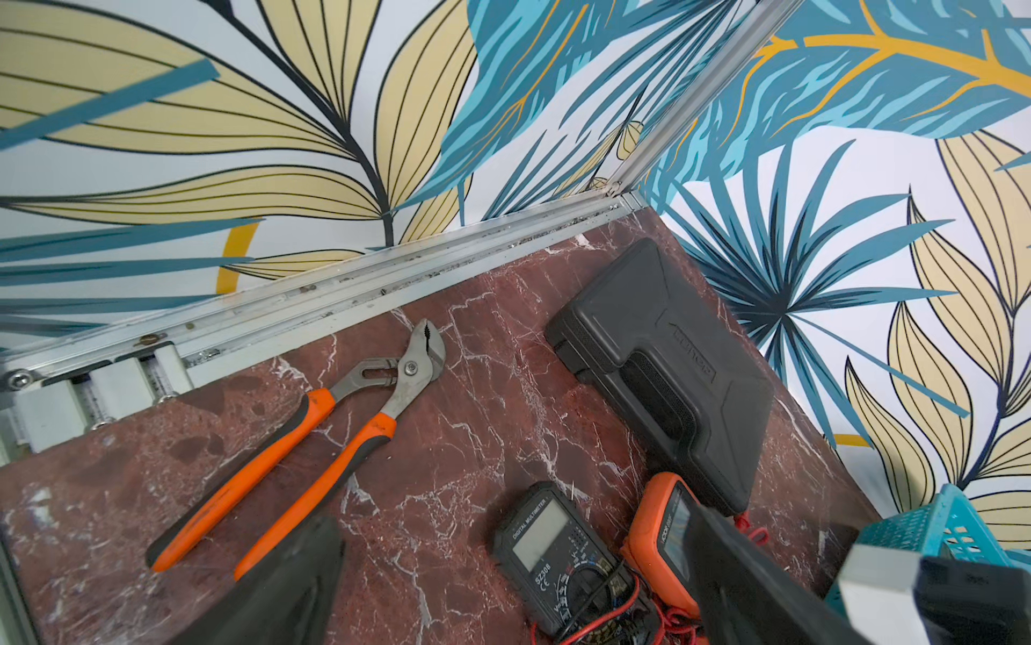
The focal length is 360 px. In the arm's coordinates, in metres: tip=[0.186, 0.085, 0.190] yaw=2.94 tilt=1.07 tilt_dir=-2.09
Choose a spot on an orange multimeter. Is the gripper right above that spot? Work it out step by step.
Orange multimeter: pixel (653, 552)
Going straight down, the gripper lands at: (372, 535)
Offset right in the picture ≈ 0.198 m
Offset up in the picture ≈ -0.011 m
Picture right, in the arm's axes = (cos(yaw), sin(yaw)) = (cos(2.94), sin(2.94)) = (-0.980, 0.200)
Picture up, in the arm's axes = (-sin(yaw), cos(yaw)) = (-0.200, -0.980)
Move = offset right × picture right + offset up × picture up = 0.198 × (-0.980, 0.200) + (-0.011) × (-0.200, -0.980) = (-0.192, 0.050) m
Target = tip + move = (0.186, 0.085) + (-0.192, 0.050) = (-0.006, 0.135) m
Distance to move = √((-0.192)² + 0.050²) = 0.198 m
Lined up (within 0.02 m)? 0.198 ≥ 0.02, so no
